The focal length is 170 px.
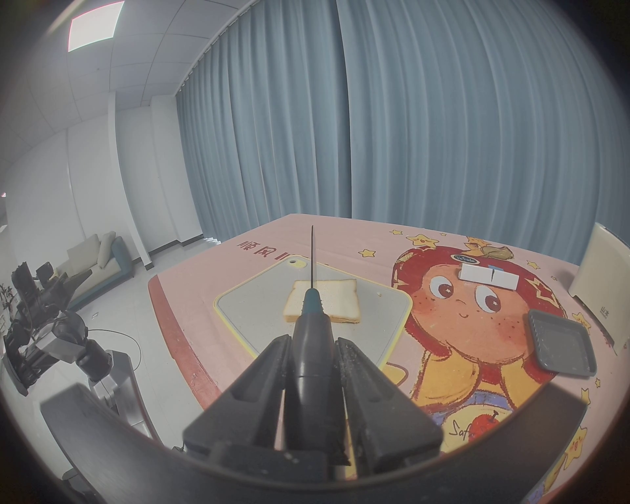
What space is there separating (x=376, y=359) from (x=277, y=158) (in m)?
1.484

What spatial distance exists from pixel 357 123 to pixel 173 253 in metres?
3.420

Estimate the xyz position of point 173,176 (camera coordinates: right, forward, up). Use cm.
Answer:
(-249.8, 231.2, 134.7)

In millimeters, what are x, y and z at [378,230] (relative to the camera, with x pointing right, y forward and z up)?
(181, 475, 62)

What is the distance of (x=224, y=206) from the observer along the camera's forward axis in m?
2.080

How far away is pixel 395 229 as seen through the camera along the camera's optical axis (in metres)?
0.475

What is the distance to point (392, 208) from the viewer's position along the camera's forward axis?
952mm

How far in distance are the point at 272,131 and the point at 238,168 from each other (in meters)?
0.640

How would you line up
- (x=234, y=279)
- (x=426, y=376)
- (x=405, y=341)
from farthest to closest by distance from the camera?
(x=234, y=279), (x=405, y=341), (x=426, y=376)

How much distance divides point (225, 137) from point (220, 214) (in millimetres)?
1075

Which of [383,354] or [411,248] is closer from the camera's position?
[383,354]

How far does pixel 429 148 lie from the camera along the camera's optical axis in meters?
0.690

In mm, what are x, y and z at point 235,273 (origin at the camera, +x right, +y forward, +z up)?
(-167, 335, -44)

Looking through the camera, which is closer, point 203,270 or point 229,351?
point 229,351

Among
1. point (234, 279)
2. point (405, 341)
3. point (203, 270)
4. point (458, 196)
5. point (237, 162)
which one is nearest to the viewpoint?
point (405, 341)

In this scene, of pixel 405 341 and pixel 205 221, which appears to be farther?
pixel 205 221

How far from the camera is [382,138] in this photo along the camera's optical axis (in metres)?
0.809

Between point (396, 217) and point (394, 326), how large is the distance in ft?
3.057

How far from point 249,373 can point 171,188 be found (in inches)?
141.94

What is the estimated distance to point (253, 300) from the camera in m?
0.255

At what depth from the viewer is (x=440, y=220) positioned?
817mm

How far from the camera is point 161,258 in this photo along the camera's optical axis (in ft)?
7.867

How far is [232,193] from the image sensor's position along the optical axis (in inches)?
72.85
